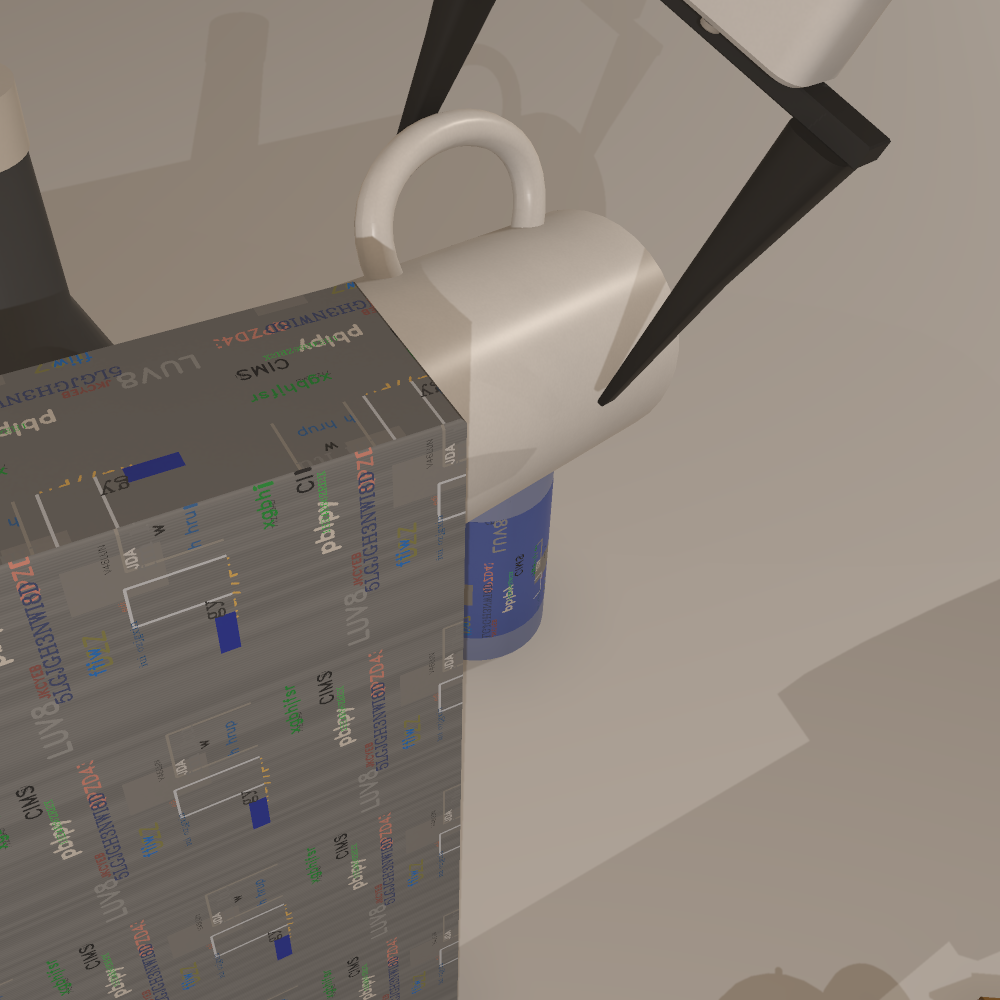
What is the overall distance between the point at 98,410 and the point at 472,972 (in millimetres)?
302

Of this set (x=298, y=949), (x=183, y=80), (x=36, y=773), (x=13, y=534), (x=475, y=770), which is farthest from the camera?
(x=183, y=80)

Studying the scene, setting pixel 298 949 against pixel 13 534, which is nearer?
pixel 13 534

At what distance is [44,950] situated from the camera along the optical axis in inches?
10.74

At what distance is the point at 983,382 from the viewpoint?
72.5 cm

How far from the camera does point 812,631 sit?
1.920 feet

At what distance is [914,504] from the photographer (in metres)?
0.649

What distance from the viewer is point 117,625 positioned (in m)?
0.224

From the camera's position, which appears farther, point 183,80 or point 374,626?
point 183,80

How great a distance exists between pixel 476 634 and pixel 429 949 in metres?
0.206

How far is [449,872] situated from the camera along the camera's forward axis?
33.8 centimetres

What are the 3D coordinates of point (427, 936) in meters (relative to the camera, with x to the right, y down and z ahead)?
(-0.020, 0.121, 0.355)

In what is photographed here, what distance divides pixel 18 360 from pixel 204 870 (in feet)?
0.469

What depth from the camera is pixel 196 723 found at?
0.250 m

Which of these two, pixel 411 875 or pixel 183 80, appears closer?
pixel 411 875

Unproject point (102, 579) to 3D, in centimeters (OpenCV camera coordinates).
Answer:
(-6.7, 1.3, 21.5)

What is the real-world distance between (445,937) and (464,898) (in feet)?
0.410

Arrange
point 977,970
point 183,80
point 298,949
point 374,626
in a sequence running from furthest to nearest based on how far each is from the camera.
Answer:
point 183,80 → point 977,970 → point 298,949 → point 374,626

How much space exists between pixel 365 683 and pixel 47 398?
0.282ft

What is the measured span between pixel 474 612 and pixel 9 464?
33.6 centimetres

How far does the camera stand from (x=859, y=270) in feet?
2.642

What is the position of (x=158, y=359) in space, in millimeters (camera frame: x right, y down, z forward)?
(-65, -27, 244)

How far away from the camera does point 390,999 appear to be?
14.51 inches
